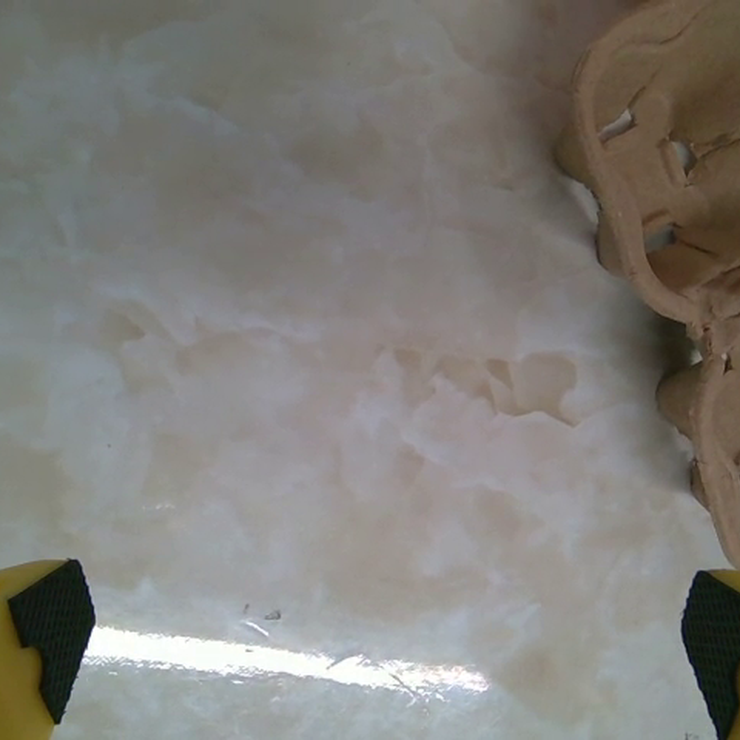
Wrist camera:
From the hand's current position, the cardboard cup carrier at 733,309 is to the right.
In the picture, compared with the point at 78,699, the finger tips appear higher.
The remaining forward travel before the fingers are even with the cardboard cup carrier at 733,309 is 13 cm.
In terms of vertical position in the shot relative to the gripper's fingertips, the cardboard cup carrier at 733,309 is further up.
